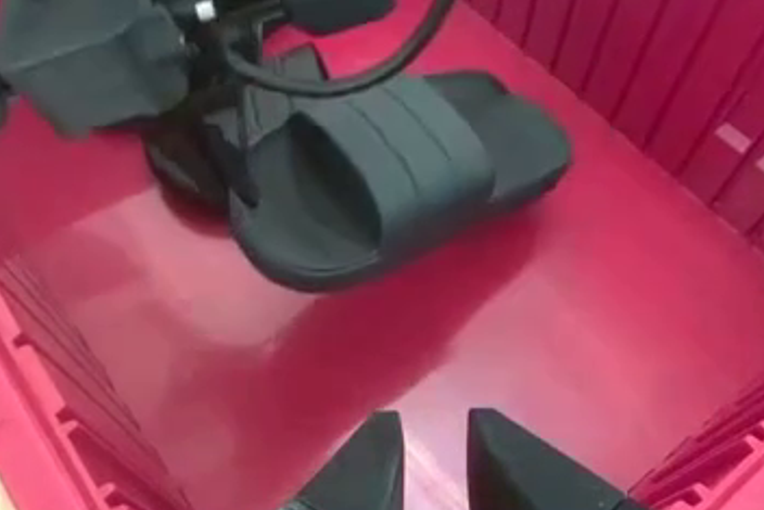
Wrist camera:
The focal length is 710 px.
Input: What forward distance along the gripper's pointing direction separates the fingertips from the black slide at pixel x=389, y=166?
A) 0.505 metres
B) 0.236 metres
C) 0.345 metres
D) 0.161 metres
Output: B) 0.236 metres
Input: lateral delta fingertips to the black slide at pixel x=389, y=166
Output: 0.002 metres to the left.
